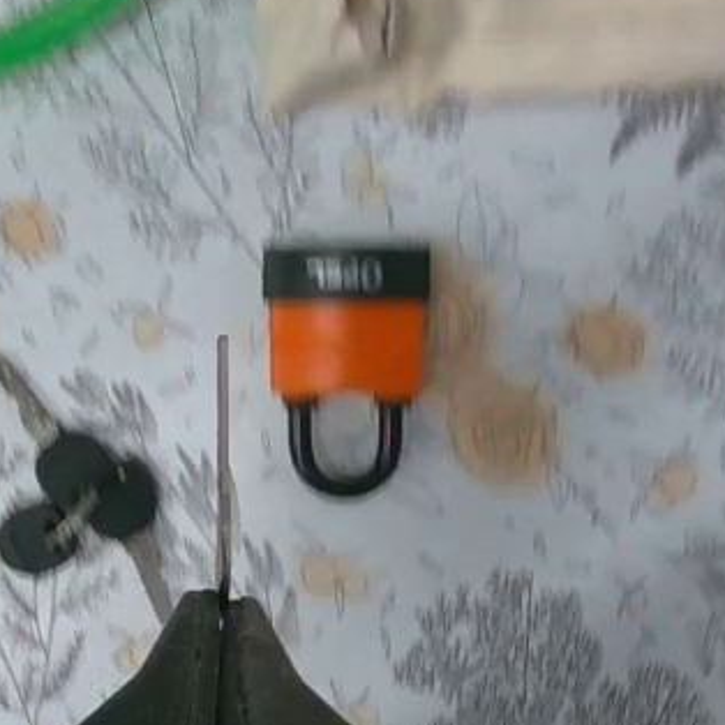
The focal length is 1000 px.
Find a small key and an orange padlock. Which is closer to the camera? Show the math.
Small key: pixel (128, 492), depth ≈ 29.9 cm
Orange padlock: pixel (345, 292), depth ≈ 26.9 cm
Depths: 26.9 < 29.9
Closer to the camera: orange padlock
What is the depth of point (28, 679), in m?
0.316
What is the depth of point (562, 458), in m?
0.290
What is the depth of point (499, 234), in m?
0.286
